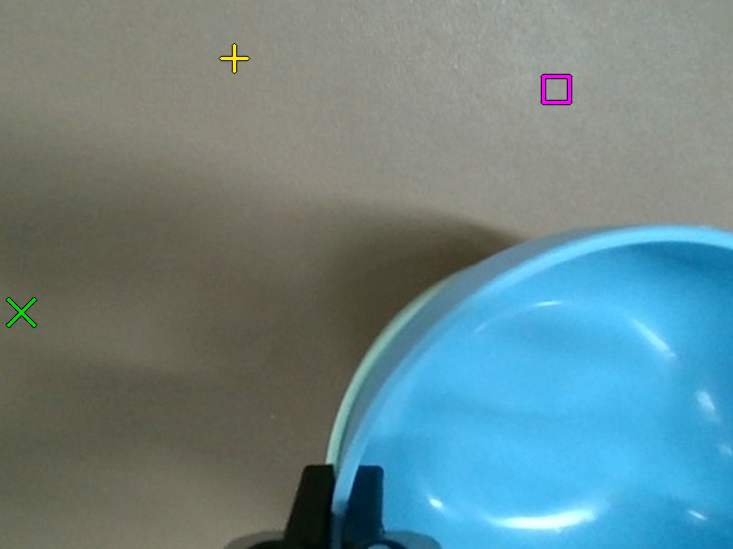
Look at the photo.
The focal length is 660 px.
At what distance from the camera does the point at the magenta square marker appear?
8.4 in
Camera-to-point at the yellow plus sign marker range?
8.0 in
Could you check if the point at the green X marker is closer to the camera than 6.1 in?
no
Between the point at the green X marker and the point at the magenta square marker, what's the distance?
7.4 in
